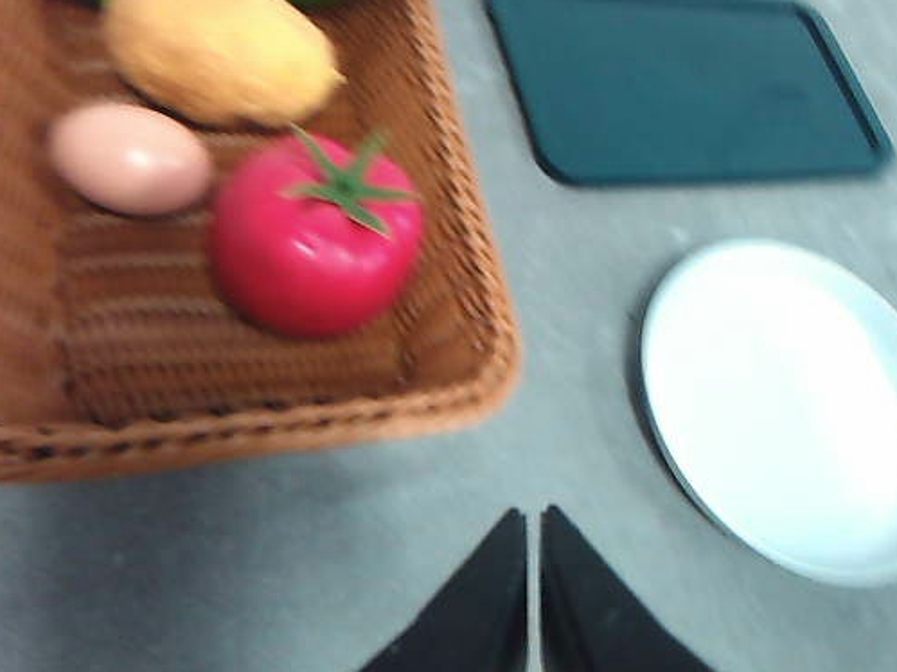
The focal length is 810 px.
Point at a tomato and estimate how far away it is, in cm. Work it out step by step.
Location: (315, 230)
Endpoints: (212, 217), (416, 255)
Span in the image = √((416 - 212)² + (255 - 217)²) = 208 px
Real span ≈ 7.6 cm
Depth = focal length · real span / span in the image = 810 · 7.6 / 208 = 29.6 cm
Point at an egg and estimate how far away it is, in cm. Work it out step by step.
Location: (135, 162)
Endpoints: (110, 210), (147, 109)
Span in the image = √((147 - 110)² + (210 - 109)²) = 108 px
Real span ≈ 4.3 cm
Depth = focal length · real span / span in the image = 810 · 4.3 / 108 = 32.2 cm
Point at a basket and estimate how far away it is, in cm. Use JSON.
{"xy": [103, 362], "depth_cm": 31.8}
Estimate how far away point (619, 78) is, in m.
0.51
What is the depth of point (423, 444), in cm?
35.6
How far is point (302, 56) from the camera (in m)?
0.36
